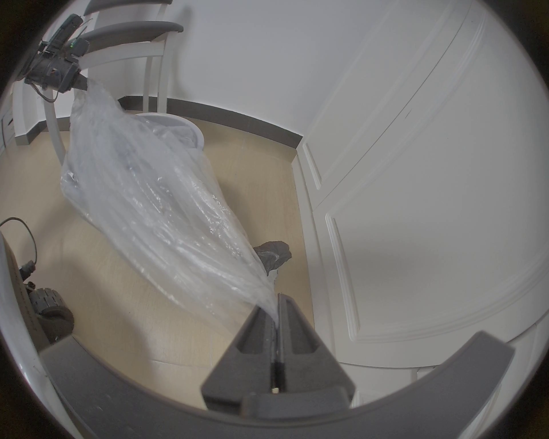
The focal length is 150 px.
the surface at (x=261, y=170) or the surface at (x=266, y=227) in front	The surface at (x=266, y=227)
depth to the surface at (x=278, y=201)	55 cm
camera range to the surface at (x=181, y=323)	23 cm
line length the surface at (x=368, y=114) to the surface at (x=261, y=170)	45 cm
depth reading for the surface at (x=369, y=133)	27 cm
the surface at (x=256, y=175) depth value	58 cm
